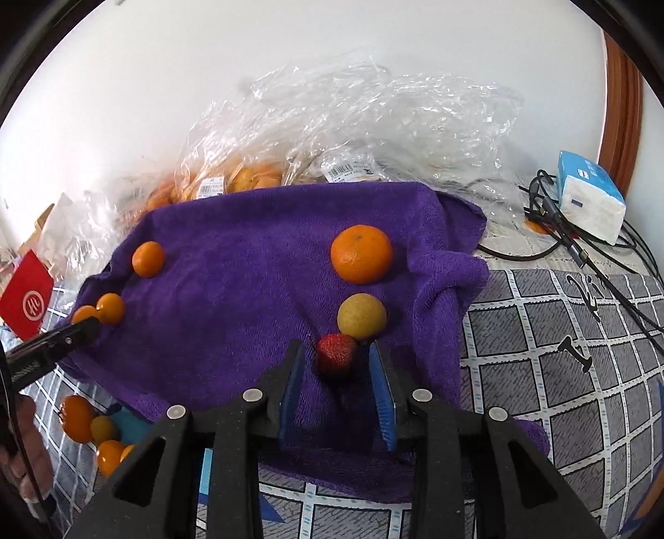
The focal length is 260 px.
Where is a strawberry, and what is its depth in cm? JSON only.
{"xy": [336, 355], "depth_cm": 12.0}
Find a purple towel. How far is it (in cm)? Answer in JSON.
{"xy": [249, 270], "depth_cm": 20.1}
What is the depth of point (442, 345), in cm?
10.7
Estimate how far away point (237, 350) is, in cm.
15.1
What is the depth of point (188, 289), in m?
0.196
